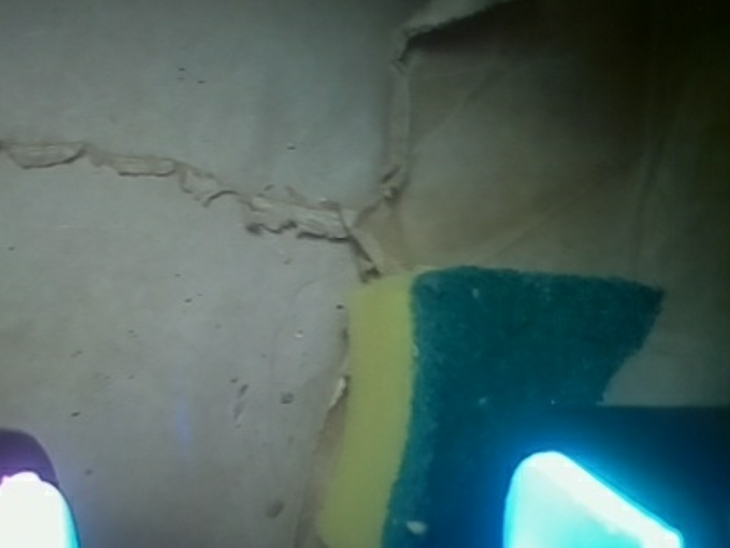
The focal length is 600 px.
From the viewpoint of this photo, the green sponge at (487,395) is 90 mm away.
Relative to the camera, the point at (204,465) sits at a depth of 118 mm.
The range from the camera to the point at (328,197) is 126 mm.
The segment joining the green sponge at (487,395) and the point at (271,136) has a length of 69 mm.
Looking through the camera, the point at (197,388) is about 119 mm away.
